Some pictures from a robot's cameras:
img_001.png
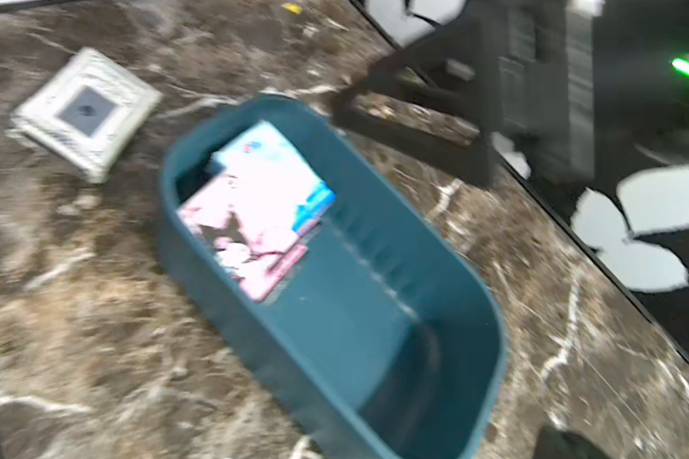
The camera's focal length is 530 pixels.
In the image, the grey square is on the left.
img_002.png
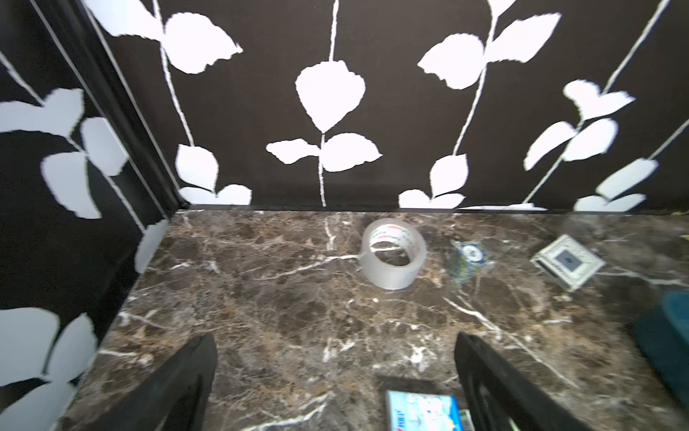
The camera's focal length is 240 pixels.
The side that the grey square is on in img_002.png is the right.
